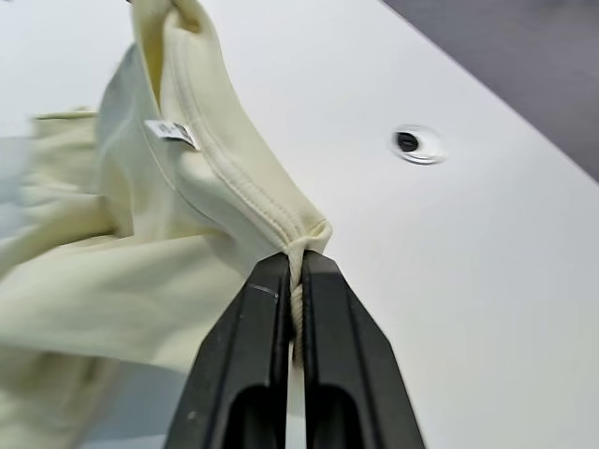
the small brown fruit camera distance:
no small brown fruit in this image
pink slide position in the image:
not found
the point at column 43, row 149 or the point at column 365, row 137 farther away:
the point at column 365, row 137
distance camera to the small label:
11.5 cm
